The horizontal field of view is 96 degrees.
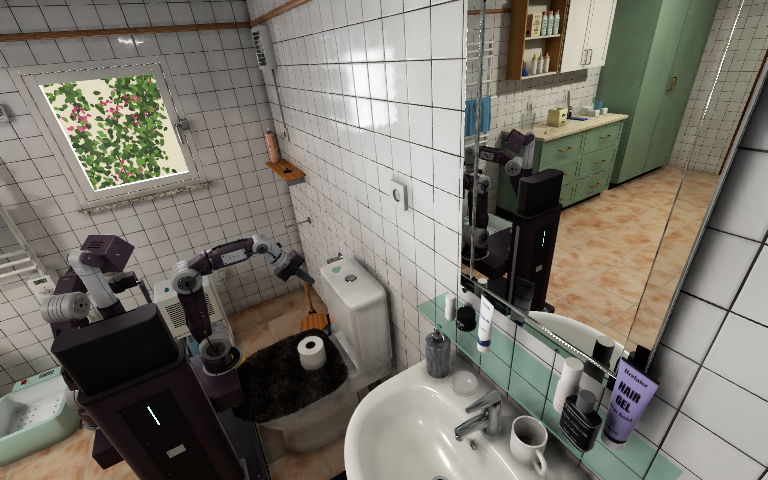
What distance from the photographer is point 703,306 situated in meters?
0.468

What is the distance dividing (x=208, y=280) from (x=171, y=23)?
138.4 cm

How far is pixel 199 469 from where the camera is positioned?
3.792ft

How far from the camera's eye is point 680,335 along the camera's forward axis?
1.653 ft

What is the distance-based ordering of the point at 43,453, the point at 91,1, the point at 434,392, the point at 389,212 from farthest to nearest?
the point at 43,453, the point at 91,1, the point at 389,212, the point at 434,392

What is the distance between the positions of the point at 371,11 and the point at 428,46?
263 mm

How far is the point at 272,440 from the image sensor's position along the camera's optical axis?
170.1 centimetres

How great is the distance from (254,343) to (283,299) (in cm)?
45.8

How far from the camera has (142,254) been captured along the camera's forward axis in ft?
7.002

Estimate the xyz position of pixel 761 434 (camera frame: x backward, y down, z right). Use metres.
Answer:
(-0.455, 0.255, 0.495)

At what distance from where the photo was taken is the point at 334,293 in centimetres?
146.0

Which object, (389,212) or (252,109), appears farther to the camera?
(252,109)

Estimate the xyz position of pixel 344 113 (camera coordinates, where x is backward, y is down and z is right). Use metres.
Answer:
(-1.261, -0.459, -0.143)

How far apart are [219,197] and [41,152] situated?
2.746ft

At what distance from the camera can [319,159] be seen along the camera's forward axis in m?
1.665

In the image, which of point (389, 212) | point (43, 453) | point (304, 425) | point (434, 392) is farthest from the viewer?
point (43, 453)

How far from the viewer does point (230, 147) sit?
7.072 feet

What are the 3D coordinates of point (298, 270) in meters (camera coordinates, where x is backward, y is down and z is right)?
(-1.300, 0.114, -0.320)

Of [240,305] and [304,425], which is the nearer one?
[304,425]

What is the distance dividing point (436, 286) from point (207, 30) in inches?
73.99

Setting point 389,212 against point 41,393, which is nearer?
point 389,212

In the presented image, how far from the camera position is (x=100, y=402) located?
2.986ft

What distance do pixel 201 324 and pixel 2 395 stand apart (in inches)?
75.43
